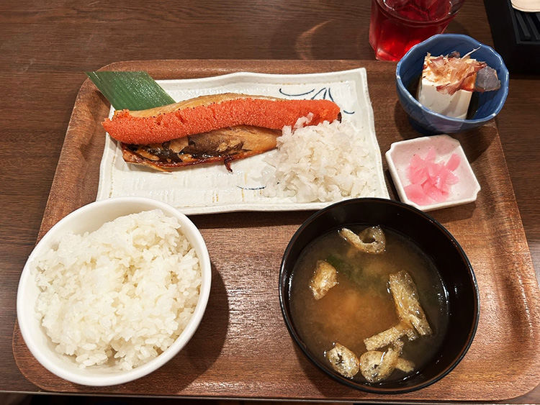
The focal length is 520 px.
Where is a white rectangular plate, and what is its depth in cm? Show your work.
Pixel: (250, 169)
Opposite edges: (99, 197), (371, 104)
Apparent size = sqrt((371 - 99)^2 + (197 - 104)^2) = 287 px
True size: about 23.9 cm
Distance = focal length * true size / apparent size = 520 * 23.9 / 287 = 43.3 cm
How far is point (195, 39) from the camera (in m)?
0.512
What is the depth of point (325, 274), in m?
0.351
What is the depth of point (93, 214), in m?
0.360
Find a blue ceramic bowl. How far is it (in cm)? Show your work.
Pixel: (446, 48)
Opposite edges: (396, 85), (507, 83)
Apparent size = sqrt((507 - 396)^2 + (85 - 83)^2) = 111 px
True size: about 9.1 cm
Distance = focal length * true size / apparent size = 520 * 9.1 / 111 = 42.6 cm
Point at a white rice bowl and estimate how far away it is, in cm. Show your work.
Pixel: (114, 290)
Opposite edges: (36, 357), (193, 224)
Apparent size = sqrt((193 - 36)^2 + (357 - 224)^2) = 206 px
True size: about 13.1 cm
Distance = focal length * true size / apparent size = 520 * 13.1 / 206 = 33.1 cm
